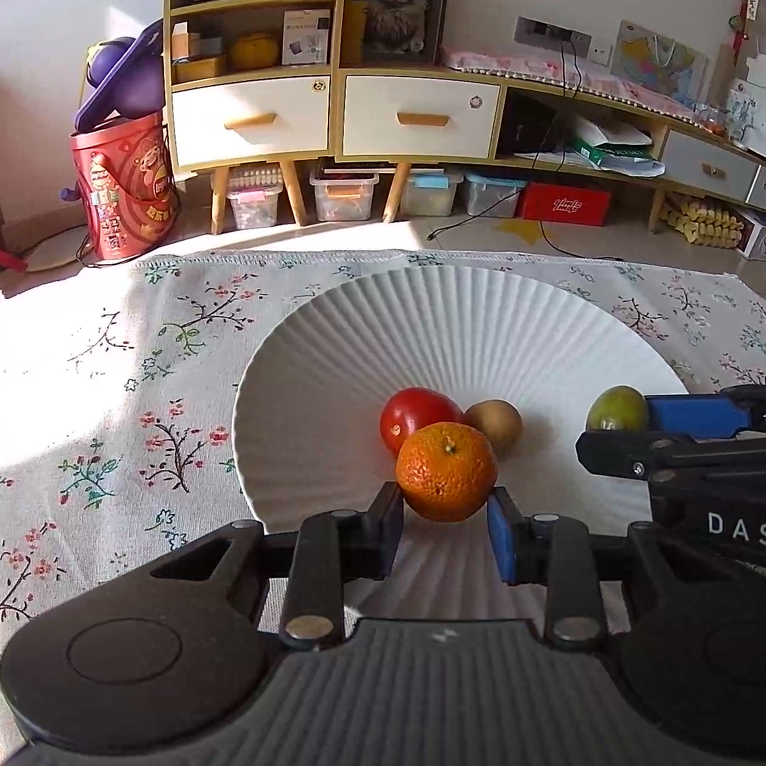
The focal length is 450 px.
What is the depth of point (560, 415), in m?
0.228
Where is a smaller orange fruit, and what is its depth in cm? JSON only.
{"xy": [446, 468], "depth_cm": 14.5}
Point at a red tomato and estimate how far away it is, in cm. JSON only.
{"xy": [412, 407], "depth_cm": 18.6}
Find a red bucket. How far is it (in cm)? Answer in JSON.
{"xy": [122, 164], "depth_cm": 74.7}
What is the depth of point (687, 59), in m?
1.097
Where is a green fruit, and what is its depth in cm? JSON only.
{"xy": [621, 407], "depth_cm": 17.8}
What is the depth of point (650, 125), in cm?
108.0
